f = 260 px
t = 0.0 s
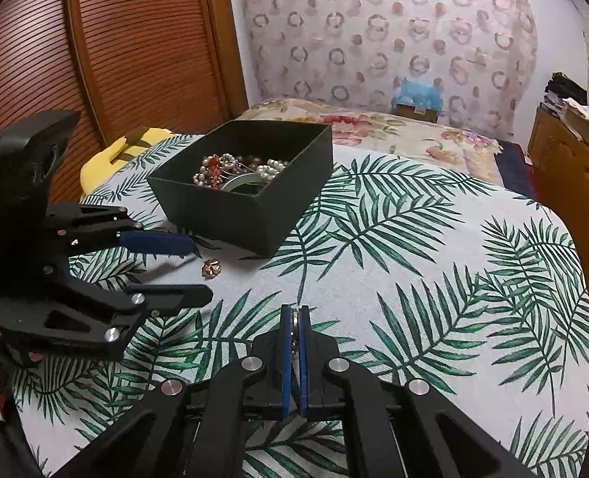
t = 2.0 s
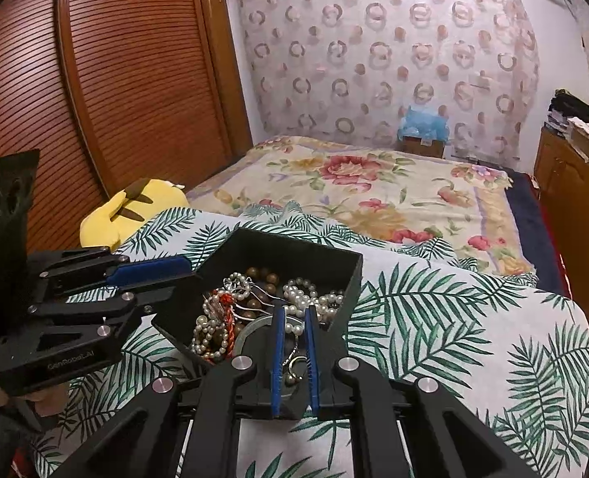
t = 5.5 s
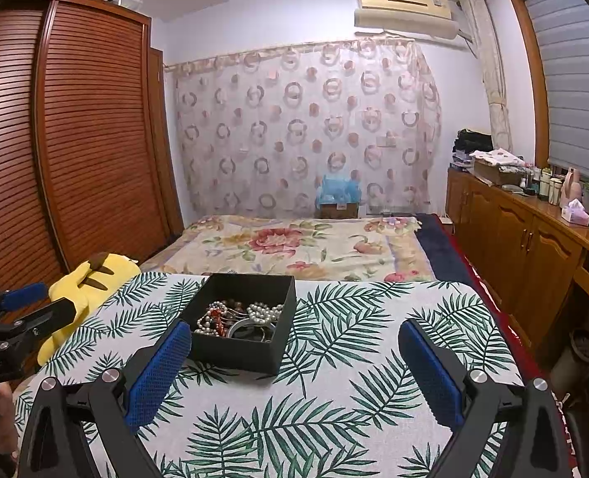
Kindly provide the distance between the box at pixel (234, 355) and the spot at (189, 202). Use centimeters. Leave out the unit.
236.5
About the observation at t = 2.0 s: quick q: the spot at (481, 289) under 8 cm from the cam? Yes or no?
No.
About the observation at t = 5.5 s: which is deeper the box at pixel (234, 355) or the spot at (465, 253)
spot at (465, 253)
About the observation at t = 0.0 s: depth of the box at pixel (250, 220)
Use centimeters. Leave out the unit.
16.8
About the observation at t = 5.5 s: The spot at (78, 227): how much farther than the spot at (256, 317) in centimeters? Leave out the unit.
43.1
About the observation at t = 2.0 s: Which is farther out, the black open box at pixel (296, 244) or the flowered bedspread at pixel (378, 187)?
flowered bedspread
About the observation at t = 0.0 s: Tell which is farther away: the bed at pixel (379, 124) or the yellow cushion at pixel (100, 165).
bed
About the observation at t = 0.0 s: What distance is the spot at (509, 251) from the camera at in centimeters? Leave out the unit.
16.3
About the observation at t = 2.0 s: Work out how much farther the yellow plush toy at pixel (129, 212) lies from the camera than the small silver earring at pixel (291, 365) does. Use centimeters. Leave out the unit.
43.7
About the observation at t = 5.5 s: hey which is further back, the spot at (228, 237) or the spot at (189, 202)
spot at (189, 202)
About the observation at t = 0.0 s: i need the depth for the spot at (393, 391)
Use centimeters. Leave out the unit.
6.9
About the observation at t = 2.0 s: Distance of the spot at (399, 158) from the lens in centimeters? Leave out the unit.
111.8
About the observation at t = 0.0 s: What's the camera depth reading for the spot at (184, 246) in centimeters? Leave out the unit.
18.5
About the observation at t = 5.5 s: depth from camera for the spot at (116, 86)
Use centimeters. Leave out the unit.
85.7
